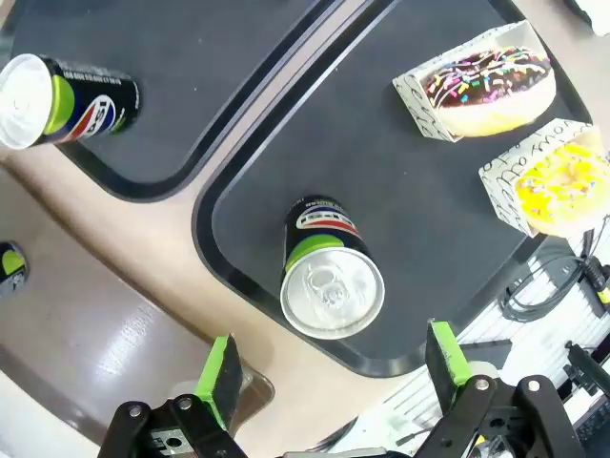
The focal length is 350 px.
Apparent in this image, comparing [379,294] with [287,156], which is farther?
[287,156]

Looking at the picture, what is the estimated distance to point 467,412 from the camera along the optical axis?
79 millimetres

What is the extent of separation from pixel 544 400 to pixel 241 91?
0.255m

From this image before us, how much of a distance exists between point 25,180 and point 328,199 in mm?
288

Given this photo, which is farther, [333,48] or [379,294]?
[333,48]

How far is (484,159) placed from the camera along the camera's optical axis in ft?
0.861

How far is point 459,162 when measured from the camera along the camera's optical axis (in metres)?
0.263

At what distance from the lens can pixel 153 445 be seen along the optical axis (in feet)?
0.286

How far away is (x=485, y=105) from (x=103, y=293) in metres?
0.347

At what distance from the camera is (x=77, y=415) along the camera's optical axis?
0.351m

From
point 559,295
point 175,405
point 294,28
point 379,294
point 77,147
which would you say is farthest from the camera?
point 559,295

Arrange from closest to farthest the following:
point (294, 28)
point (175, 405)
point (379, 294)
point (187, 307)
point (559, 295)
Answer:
point (175, 405) < point (379, 294) < point (294, 28) < point (187, 307) < point (559, 295)

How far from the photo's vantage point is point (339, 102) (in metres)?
0.246

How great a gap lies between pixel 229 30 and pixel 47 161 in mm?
200

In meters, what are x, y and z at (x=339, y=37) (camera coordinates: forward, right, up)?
(0.230, 0.026, 0.147)

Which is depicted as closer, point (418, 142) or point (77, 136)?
point (77, 136)

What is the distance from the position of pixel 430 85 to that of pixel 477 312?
0.226m

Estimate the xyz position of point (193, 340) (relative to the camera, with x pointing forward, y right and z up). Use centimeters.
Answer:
(31.0, -10.8, -10.2)

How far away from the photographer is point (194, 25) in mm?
220

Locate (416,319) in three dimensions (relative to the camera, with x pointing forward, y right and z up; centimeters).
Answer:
(31.3, 10.6, -8.1)

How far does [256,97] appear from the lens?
243mm

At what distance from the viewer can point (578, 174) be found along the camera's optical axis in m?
0.197

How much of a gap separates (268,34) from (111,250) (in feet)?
0.740
